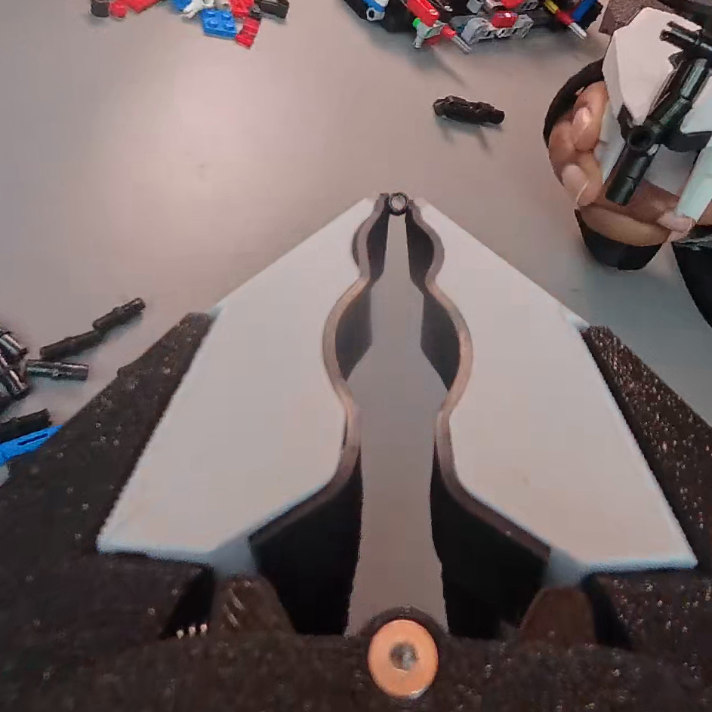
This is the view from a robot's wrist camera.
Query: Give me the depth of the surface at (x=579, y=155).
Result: 231 mm
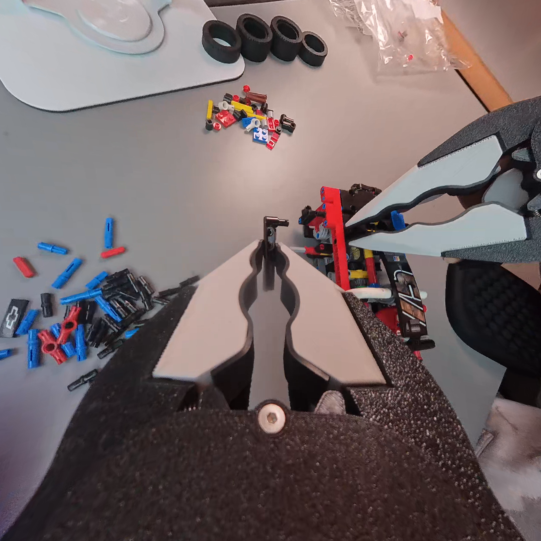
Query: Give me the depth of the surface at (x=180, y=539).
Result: 37 mm
